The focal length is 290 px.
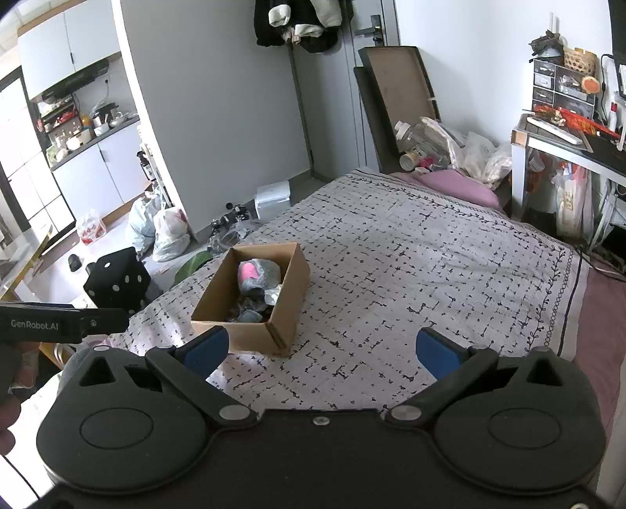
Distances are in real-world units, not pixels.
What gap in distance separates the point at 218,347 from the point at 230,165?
1621 millimetres

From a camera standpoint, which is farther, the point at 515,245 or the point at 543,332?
the point at 515,245

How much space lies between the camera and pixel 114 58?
5.484ft

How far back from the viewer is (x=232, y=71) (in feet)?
4.227

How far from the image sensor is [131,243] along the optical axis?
155.1 cm

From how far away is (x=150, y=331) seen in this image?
1.775 ft

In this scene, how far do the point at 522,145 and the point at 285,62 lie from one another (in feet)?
4.827

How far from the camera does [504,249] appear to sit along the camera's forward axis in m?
0.546

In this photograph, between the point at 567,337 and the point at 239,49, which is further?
the point at 239,49

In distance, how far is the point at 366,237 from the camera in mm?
671

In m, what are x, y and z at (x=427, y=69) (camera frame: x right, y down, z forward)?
(0.443, -0.787, 0.980)

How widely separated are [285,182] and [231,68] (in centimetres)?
75.3

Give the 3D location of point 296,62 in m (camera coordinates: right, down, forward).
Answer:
(-0.154, -1.179, 1.478)

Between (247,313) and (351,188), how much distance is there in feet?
1.664

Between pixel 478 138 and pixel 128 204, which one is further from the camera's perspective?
pixel 128 204

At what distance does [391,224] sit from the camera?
2.250 ft

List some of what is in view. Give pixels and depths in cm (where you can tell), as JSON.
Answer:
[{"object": "desk", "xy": [563, 145]}, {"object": "pink pillow", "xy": [458, 184], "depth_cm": 77.1}, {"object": "open cardboard box", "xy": [288, 290], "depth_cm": 47.6}, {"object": "patterned bedspread", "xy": [423, 259], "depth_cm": 58.3}, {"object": "black dotted cube", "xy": [117, 282], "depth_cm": 111.5}, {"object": "grey-and-pink plush", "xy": [256, 274], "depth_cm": 52.7}]

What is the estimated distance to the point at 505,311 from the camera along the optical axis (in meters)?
0.441
